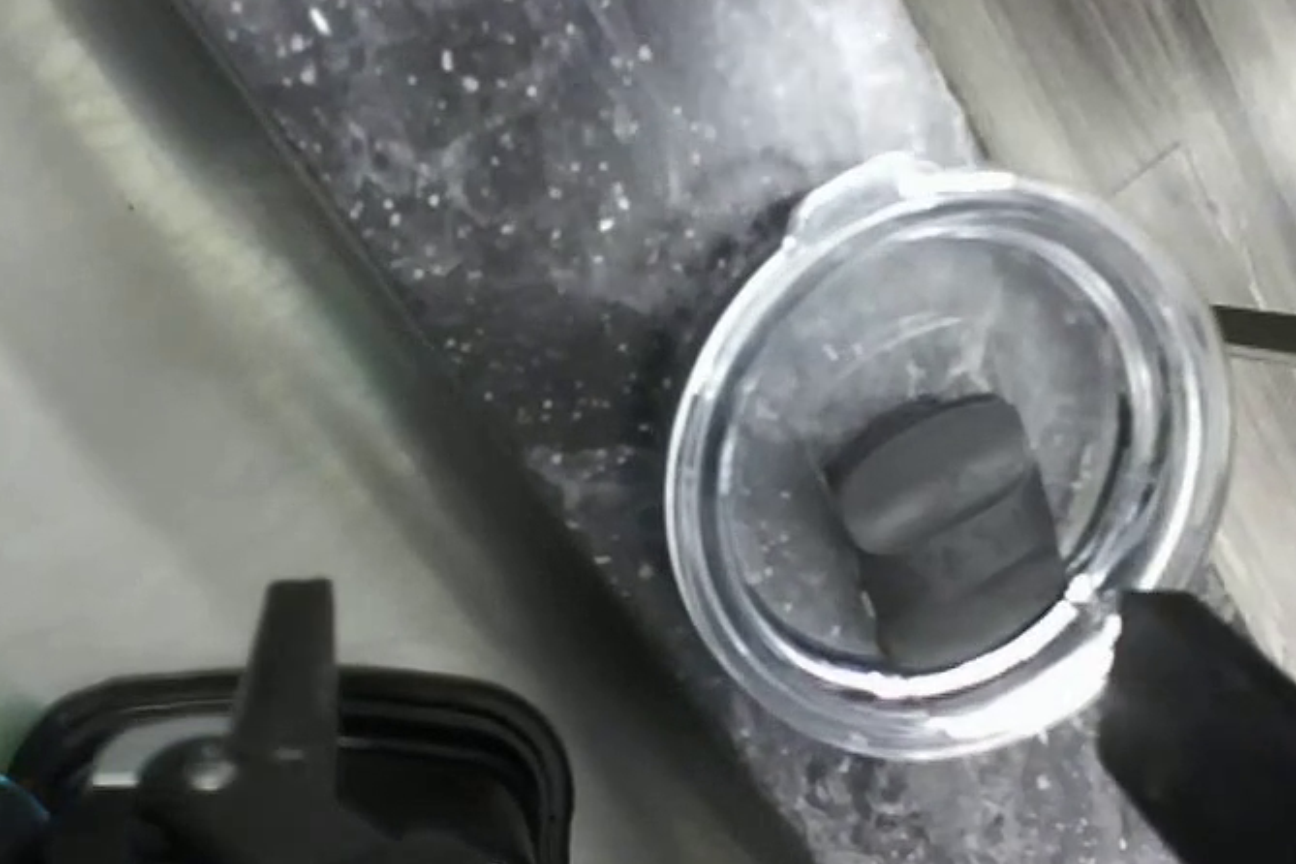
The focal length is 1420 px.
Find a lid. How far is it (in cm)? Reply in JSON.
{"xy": [952, 429], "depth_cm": 21.1}
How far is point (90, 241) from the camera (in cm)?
32.6
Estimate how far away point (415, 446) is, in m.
0.352
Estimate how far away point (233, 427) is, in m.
0.344
